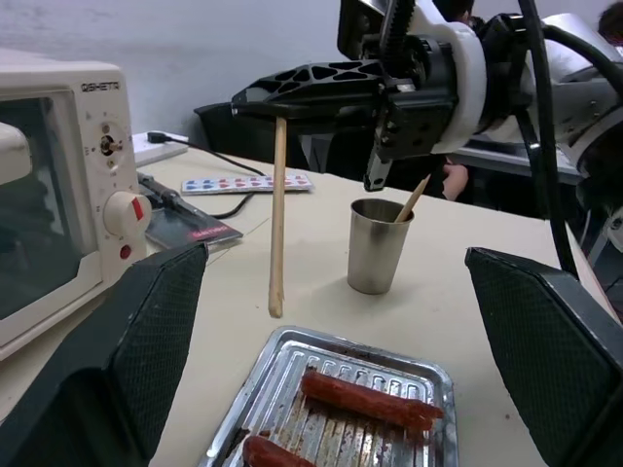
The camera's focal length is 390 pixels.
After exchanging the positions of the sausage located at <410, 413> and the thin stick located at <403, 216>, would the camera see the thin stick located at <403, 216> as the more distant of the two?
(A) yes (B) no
B
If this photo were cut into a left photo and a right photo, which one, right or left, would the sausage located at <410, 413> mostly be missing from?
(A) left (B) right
A
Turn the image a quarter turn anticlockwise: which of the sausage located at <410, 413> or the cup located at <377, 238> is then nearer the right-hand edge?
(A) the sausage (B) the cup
A
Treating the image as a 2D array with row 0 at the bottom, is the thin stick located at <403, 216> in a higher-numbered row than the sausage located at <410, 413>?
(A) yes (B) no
A
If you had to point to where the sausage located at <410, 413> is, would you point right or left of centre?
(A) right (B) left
A
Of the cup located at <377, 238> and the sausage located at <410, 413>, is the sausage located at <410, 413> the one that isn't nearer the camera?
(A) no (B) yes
A
